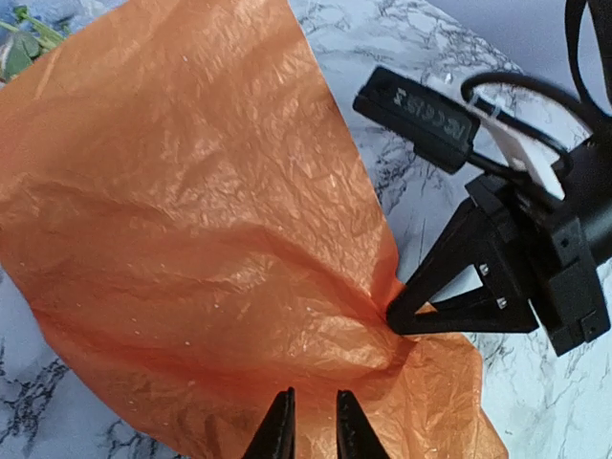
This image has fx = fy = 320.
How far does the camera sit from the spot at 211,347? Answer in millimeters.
I'd estimate 146 millimeters.
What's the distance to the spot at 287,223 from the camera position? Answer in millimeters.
The spot at 287,223 sits about 170 millimeters away.
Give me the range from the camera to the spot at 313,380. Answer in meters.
Approximately 0.149 meters.
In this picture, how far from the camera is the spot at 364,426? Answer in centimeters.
It's 6.9 centimeters away.
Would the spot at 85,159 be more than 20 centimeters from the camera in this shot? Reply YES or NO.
NO
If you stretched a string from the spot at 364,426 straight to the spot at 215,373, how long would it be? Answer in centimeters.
They're about 9.7 centimeters apart.
